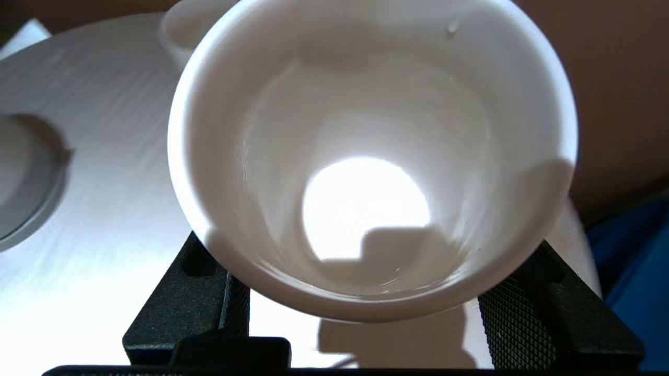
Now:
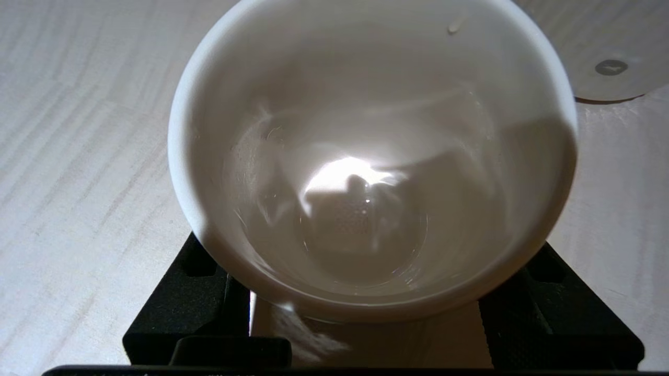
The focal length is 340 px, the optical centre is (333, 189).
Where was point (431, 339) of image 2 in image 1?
out of view
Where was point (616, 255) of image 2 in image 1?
out of view
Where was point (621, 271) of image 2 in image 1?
out of view
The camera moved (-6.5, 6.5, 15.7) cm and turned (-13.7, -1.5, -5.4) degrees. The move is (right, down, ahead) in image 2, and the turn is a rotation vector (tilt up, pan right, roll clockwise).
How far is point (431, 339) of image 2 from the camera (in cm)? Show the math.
Match in image 1: out of view, so can't triangulate
Depth by eye ≈ 14.6 cm
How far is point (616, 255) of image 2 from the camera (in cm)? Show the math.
Match in image 1: out of view, so can't triangulate
Depth by eye ≈ 14.9 cm
